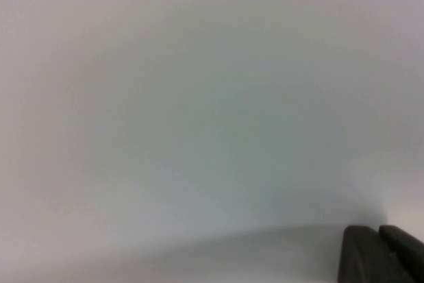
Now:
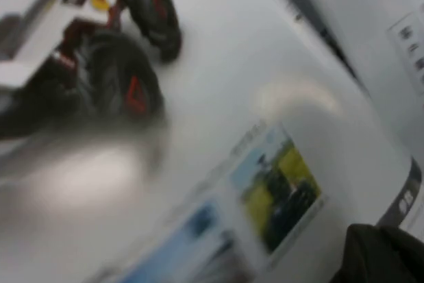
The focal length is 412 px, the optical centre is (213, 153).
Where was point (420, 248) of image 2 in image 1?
on the gripper
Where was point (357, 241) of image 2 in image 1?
on the gripper
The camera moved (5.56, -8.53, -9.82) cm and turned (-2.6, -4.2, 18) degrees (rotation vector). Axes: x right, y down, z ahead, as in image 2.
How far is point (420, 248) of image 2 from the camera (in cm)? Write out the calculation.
In image 1: it moves with the camera, so can't triangulate
Depth ≈ 9.6 cm
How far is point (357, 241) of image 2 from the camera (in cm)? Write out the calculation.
In image 1: it moves with the camera, so can't triangulate
Depth ≈ 10.1 cm
